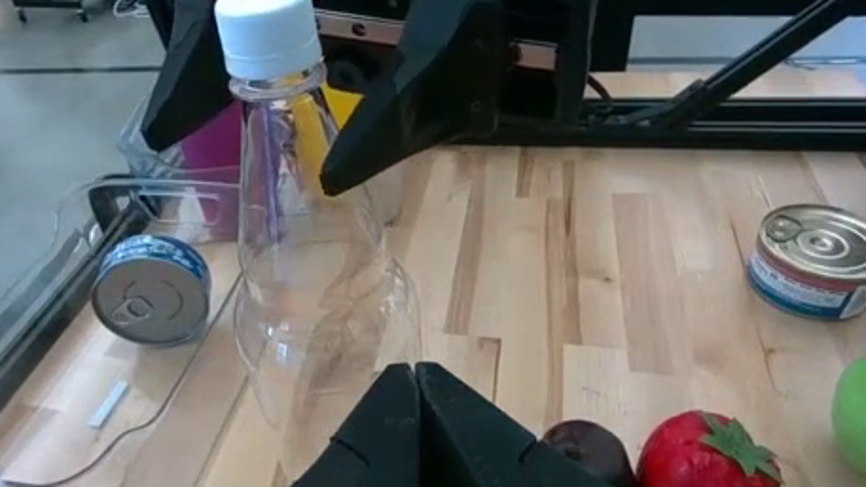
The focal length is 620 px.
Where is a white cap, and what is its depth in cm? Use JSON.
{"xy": [264, 10], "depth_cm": 16.7}
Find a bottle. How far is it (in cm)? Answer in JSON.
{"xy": [326, 298], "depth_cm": 22.4}
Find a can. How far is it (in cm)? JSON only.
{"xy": [829, 254], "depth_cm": 42.2}
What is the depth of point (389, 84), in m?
0.194
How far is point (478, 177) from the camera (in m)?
0.617
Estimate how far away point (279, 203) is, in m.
0.207
